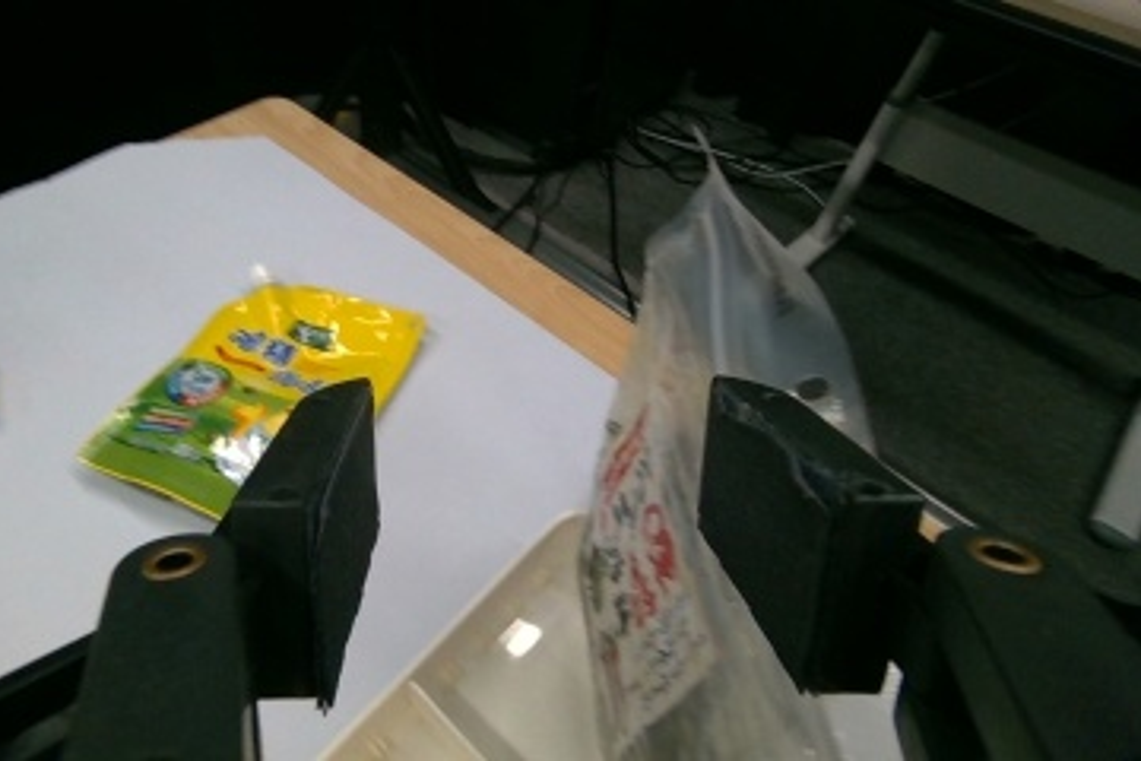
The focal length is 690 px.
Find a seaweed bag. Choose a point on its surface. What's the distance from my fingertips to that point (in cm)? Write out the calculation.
Where the fingertips would meet: pixel (535, 420), depth: about 11.2 cm
Seaweed bag: pixel (296, 340), depth: about 50.5 cm
Ahead = object depth - fingertip depth = 50.5 - 11.2 = 39.3 cm
Right of the fingertips: about -14.4 cm
Down from the fingertips: about -3.5 cm
Distance = sqrt(ahead^2 + right^2 + down^2) = sqrt(39.3^2 + (-14.4)^2 + (-3.5)^2) = 42.0 cm
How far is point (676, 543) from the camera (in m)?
0.211
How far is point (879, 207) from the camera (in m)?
1.908
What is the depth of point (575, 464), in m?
0.469
